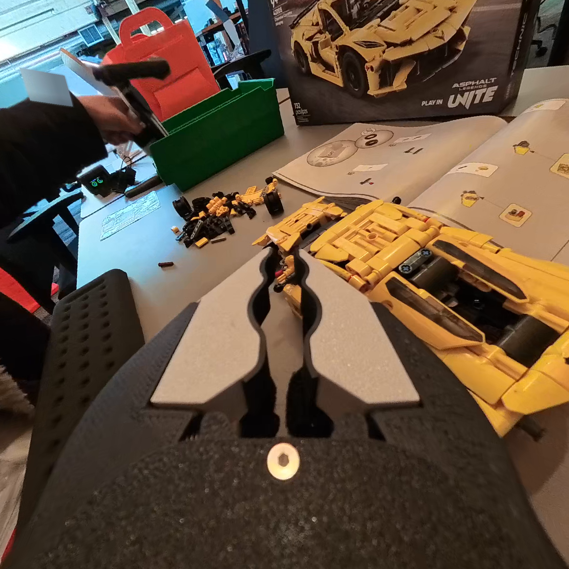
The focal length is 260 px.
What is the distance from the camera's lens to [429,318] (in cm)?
13.3

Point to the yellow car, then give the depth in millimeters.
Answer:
(416, 291), 141 millimeters

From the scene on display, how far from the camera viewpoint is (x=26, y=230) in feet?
2.527

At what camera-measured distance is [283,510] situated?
0.045 meters

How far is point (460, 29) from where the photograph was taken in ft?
1.021

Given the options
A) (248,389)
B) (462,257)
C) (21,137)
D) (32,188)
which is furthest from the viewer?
(32,188)

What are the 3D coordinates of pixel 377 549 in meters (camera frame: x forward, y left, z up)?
(0.041, -0.014, -0.040)

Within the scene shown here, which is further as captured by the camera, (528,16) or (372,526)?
(528,16)

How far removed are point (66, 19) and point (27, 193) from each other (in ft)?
22.219

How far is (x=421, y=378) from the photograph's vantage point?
0.226 feet

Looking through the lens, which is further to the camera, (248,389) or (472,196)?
(472,196)

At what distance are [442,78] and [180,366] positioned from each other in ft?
1.590

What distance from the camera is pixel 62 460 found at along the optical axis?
0.055m

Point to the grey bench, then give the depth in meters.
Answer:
(136,263), 0.411 meters

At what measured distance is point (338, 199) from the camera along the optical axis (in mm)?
322

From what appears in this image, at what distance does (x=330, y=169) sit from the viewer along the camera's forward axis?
39.5cm

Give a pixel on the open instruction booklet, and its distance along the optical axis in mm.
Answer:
[450,154], 285 mm

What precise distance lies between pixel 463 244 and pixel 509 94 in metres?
0.341

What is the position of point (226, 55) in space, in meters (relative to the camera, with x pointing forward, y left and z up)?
(3.336, 0.739, 2.958)

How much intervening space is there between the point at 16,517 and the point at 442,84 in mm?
626
